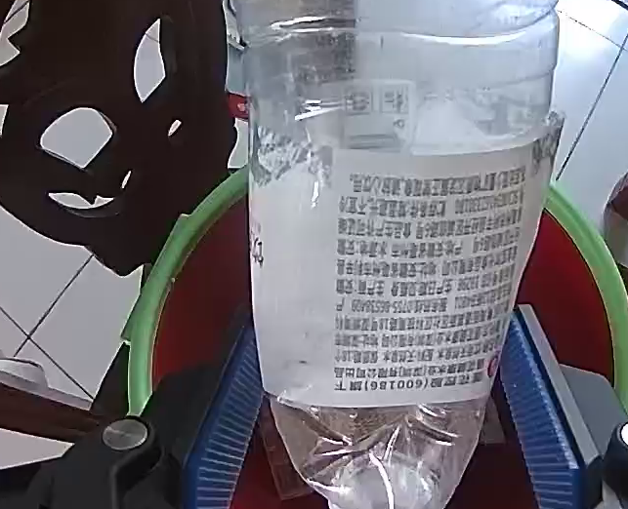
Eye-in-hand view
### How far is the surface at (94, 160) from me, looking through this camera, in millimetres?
Roughly 313 mm from the viewpoint.

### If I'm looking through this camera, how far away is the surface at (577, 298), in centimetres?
Looks like 29.1 cm.

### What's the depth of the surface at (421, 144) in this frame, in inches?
Its depth is about 3.4 in.

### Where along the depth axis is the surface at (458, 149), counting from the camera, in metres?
Somewhere near 0.087 m.

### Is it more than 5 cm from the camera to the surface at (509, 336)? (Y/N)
Y.

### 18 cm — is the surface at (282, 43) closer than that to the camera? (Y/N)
Y.

